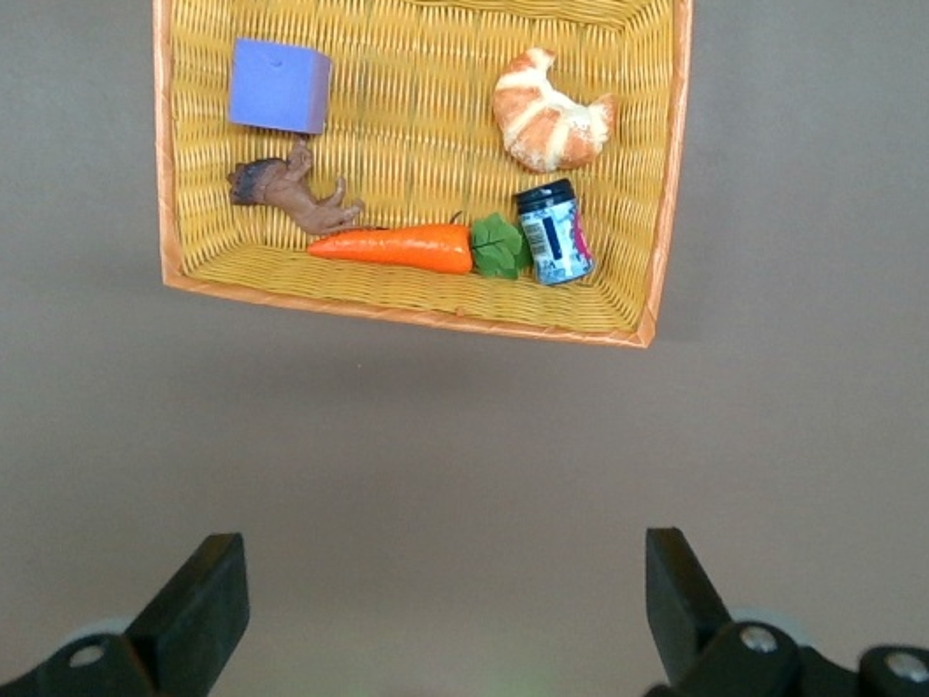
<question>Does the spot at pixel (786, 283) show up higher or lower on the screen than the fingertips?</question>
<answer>higher</answer>
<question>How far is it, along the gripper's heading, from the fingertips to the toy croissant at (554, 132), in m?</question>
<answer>0.377 m</answer>
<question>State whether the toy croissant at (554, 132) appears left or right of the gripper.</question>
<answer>right</answer>
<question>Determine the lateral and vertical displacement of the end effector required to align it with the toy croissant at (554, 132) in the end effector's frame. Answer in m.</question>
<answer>0.060 m to the right, 0.140 m up</answer>
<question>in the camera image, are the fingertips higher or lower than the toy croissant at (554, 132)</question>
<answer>lower</answer>
